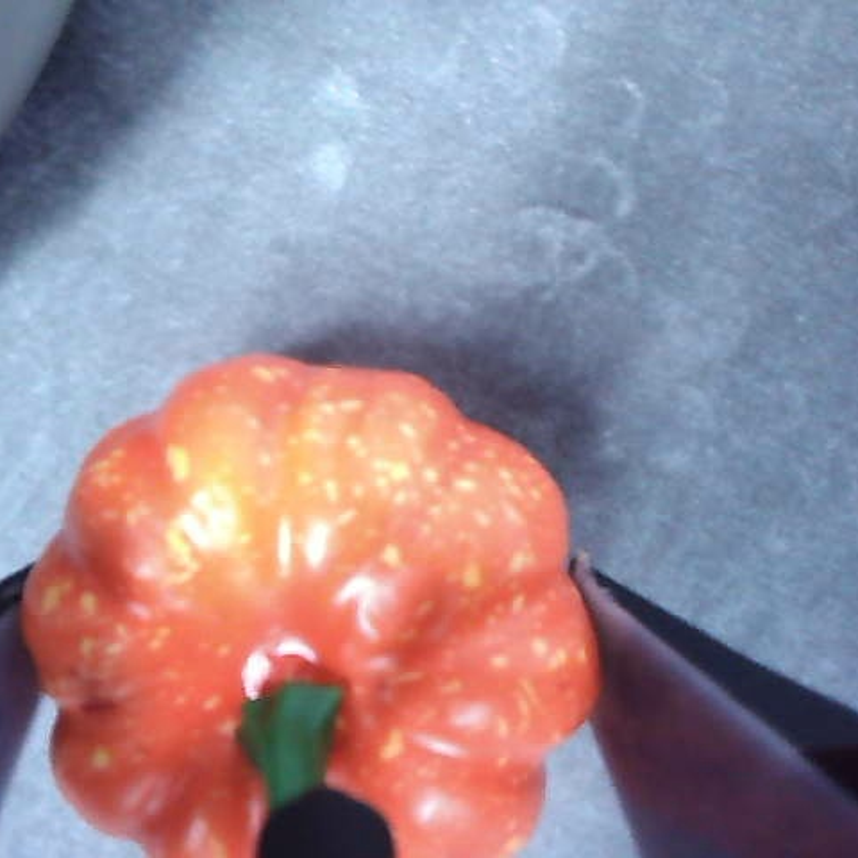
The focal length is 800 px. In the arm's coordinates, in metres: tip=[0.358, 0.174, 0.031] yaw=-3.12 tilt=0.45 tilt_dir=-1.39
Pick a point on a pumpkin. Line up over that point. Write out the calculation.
Pumpkin: pixel (308, 597)
Spot straight below the gripper: (312, 582)
Error right in the image ≈ 0.002 m
Error up in the image ≈ 0.002 m
Image right, in the arm's axes = (cos(yaw), sin(yaw)) = (cos(-3.12), sin(-3.12)) = (-1.000, -0.022)
Image up, in the arm's axes = (-sin(yaw), cos(yaw)) = (0.022, -1.000)
Move = error right × image right + error up × image up = 0.002 × (-1.000, -0.022) + 0.002 × (0.022, -1.000) = (-0.002, -0.002) m
New position = tip + move = (0.358, 0.174) + (-0.002, -0.002) = (0.356, 0.172) m
Distance to move = √((-0.002)² + (-0.002)²) = 0.003 m
Lined up before moving (within 0.02 m)? 0.003 < 0.02, so yes
